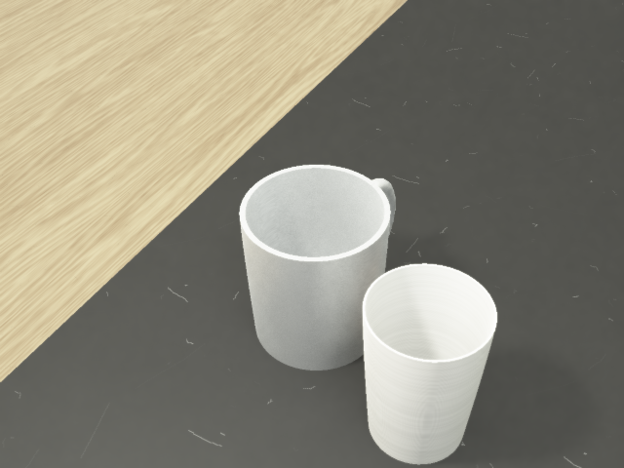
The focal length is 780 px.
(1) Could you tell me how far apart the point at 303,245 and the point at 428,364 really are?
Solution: About 0.186 metres.
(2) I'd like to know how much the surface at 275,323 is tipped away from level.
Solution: About 88°.
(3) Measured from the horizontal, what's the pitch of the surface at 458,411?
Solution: About 86°.
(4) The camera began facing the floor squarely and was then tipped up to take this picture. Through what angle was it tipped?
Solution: About 48°.
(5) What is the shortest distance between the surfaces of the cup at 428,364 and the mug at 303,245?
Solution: About 0.023 metres.
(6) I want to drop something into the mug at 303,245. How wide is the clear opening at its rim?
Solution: About 0.087 metres.
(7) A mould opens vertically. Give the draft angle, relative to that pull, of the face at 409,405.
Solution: About 3°.
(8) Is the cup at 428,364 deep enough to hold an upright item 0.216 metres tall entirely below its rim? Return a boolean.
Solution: False
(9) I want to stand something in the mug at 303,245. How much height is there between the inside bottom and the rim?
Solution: About 0.101 metres.
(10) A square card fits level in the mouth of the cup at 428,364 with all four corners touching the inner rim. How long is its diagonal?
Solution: About 0.070 metres.
